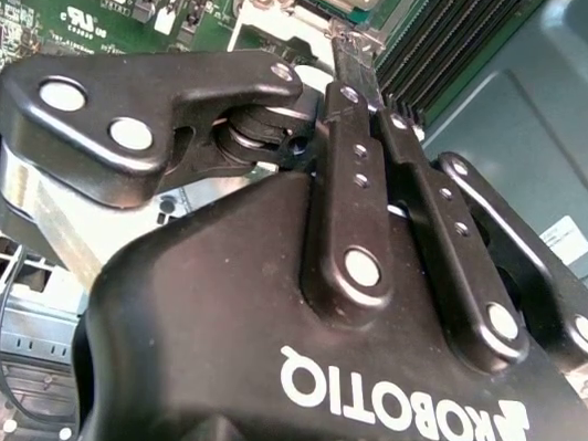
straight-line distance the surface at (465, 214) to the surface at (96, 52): 7.8 inches.
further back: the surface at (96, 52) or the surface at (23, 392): The surface at (23, 392).
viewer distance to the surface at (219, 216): 2.7 inches.
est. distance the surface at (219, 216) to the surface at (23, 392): 10.8 inches.
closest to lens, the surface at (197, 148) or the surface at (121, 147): The surface at (121, 147).
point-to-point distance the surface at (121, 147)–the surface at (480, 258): 2.5 inches.
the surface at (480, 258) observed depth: 3.1 inches.
